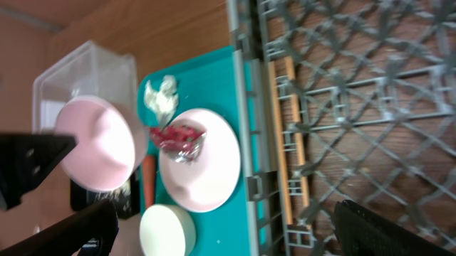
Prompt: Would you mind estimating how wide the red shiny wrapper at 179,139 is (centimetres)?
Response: My estimate is 6.6 cm.

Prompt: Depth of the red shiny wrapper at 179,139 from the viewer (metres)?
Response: It's 0.429 m away.

